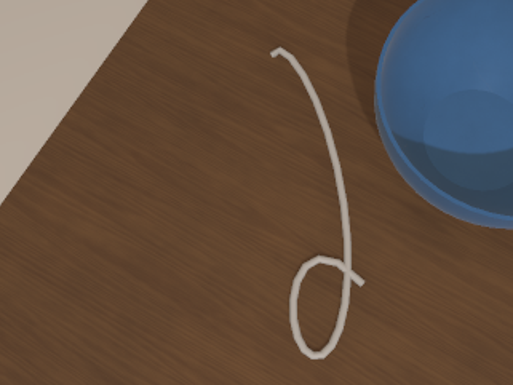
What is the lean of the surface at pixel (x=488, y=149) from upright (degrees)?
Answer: 90
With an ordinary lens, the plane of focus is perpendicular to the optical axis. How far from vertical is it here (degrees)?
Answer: 73
